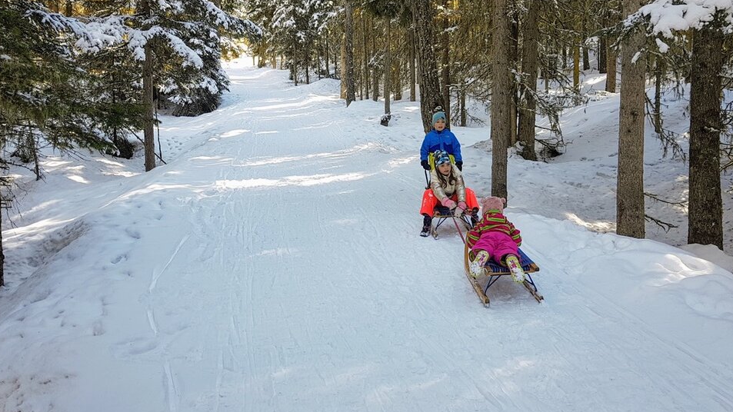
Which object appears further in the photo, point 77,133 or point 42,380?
point 77,133

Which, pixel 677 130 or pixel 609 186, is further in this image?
pixel 677 130

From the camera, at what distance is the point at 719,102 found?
28.0 ft

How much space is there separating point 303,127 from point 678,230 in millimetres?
15135

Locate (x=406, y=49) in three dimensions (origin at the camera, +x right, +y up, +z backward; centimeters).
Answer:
(209, 819, -2497)

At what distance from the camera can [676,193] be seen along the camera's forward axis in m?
14.3

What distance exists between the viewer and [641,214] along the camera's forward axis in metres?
7.70

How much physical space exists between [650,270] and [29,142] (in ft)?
28.7

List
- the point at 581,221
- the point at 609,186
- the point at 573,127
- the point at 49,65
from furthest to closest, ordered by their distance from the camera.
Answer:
the point at 573,127 → the point at 609,186 → the point at 581,221 → the point at 49,65

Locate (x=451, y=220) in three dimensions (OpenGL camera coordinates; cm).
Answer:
(151, -25, -863)

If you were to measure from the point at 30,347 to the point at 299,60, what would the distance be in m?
48.2

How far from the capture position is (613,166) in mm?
15899

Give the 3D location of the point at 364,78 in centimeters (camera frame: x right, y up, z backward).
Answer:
(-22, 1175, -4400)

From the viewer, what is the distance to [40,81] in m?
5.83

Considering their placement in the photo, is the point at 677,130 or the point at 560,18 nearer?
the point at 560,18

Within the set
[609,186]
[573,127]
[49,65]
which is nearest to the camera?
[49,65]

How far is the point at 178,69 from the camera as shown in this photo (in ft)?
58.9

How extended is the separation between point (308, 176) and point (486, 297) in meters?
8.31

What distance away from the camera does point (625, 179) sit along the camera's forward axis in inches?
299

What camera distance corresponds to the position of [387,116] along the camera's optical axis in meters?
21.6

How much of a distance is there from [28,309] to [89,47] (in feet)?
20.9

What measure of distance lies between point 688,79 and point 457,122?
49.7 feet

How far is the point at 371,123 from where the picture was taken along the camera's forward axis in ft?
71.9
